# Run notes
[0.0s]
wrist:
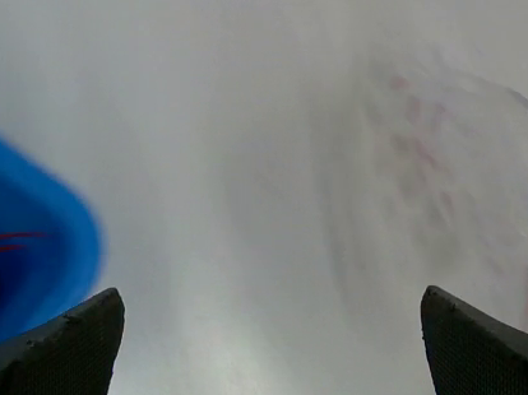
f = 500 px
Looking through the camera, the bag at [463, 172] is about 22.5 inches away.
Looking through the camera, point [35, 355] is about 3.8 inches away.
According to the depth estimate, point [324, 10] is 21.2 inches from the camera.
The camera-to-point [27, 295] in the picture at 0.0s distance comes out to 12.2 inches.
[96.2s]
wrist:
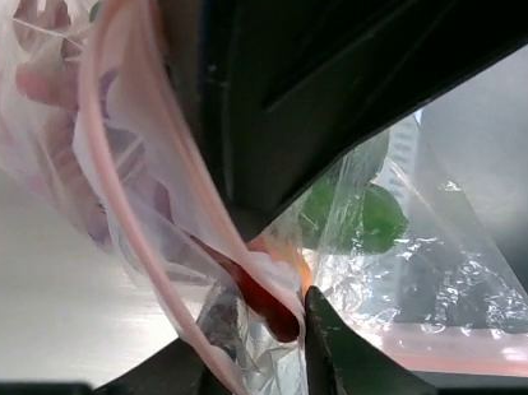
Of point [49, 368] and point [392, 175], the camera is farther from point [392, 175].
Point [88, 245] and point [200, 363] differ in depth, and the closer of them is point [200, 363].
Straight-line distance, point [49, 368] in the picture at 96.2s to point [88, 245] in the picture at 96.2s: 3.6 inches.
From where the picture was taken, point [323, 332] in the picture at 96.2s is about 4.2 inches away.
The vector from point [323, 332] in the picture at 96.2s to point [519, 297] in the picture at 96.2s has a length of 18.8 inches.
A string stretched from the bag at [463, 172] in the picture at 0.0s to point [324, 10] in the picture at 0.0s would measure 9.4 inches.
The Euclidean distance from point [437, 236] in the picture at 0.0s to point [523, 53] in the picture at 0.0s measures 12.2 inches.
